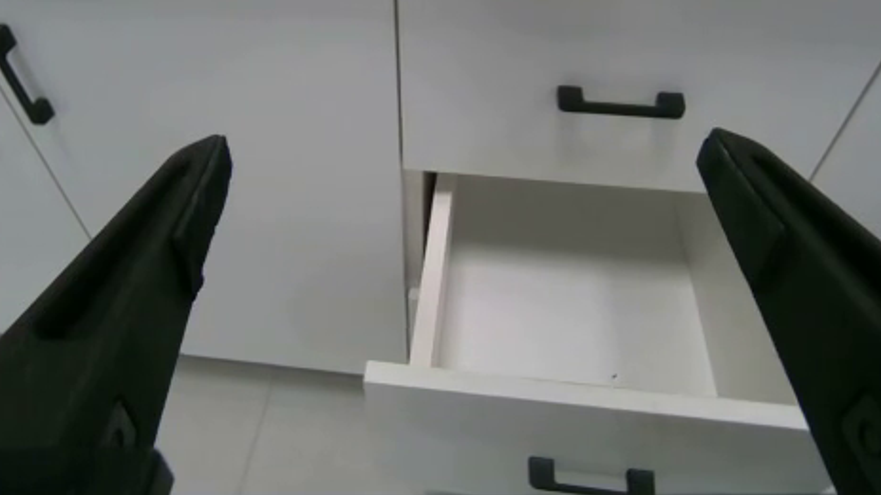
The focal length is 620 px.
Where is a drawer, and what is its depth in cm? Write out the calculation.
Location: (766, 52)
Opposite edges: (401, 71), (858, 95)
Size in the image = sqrt((858 - 401)^2 + (95 - 71)^2) = 458 px
Real size: about 37.6 cm
Distance from the camera = focal length * real size / size in the image = 620 * 37.6 / 458 = 50.9 cm
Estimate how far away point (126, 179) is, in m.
0.67
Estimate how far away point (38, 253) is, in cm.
79.5
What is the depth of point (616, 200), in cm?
82.1
